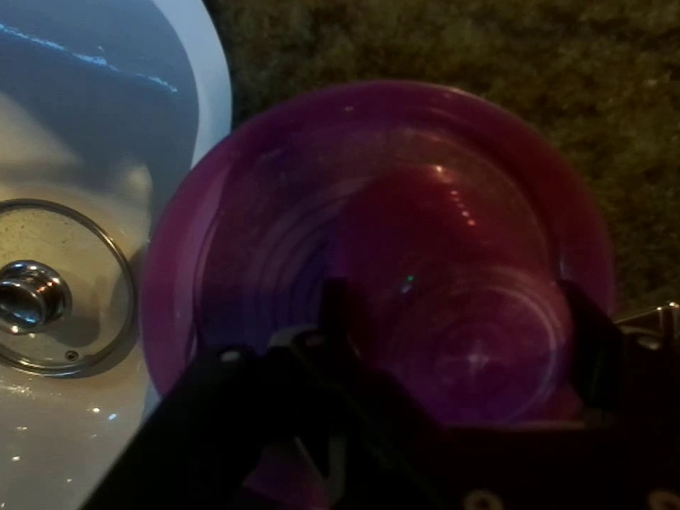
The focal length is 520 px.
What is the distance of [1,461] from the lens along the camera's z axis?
0.457 meters

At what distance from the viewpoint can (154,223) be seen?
0.418 m

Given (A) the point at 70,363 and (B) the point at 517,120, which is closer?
(B) the point at 517,120

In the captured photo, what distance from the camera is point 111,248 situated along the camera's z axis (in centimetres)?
42.4

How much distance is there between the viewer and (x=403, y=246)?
143 millimetres

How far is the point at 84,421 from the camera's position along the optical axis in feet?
1.491

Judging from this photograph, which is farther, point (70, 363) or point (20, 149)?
point (70, 363)

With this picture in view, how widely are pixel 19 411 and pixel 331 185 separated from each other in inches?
16.21

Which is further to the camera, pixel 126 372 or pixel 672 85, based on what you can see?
pixel 126 372

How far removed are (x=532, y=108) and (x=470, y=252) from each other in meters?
0.098

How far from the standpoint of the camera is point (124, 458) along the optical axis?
0.283ft

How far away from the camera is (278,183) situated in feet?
0.651

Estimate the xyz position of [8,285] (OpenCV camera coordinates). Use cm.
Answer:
(-26.1, 2.4, 41.5)

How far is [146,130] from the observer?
0.380 meters

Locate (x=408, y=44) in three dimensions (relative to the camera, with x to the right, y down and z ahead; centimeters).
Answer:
(2.5, -7.7, 18.9)

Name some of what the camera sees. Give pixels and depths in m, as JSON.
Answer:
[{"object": "purple cup", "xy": [481, 339], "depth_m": 0.130}, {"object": "magenta-purple plate", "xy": [382, 106], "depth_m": 0.184}]

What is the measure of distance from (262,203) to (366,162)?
4.3 centimetres

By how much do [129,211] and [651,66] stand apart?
1.186 ft
